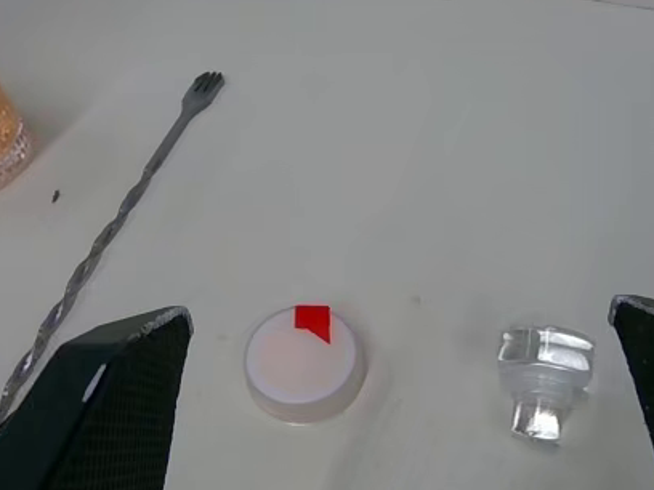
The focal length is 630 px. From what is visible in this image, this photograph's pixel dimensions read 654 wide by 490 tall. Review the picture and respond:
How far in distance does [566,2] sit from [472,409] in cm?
24.2

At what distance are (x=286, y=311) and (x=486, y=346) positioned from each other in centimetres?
6.6

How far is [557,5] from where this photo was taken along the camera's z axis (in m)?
0.331

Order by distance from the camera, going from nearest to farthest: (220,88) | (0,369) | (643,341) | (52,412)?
(52,412) < (643,341) < (0,369) < (220,88)

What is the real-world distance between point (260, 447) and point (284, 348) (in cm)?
3.2

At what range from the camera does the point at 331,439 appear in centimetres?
19.0

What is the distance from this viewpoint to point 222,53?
1.082 ft

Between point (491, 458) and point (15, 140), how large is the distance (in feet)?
0.795

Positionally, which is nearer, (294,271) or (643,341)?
(643,341)

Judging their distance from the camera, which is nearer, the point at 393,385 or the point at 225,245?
the point at 393,385

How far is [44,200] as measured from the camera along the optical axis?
273mm

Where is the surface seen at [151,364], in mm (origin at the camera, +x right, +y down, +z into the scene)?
(-24, 16, 85)

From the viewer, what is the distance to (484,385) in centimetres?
19.5

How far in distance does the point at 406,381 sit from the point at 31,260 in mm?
156

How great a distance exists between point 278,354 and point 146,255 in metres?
0.077

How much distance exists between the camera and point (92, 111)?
1.017 ft

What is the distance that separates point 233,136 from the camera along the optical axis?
0.286 meters

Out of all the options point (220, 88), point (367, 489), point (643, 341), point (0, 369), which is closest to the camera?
point (643, 341)

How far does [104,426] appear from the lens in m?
0.068

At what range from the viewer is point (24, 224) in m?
0.264

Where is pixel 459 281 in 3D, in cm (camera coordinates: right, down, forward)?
(4.7, 1.3, 22.1)

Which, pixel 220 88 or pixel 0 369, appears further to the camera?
pixel 220 88

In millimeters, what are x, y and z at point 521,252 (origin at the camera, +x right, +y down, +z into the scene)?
(70, 3, 226)
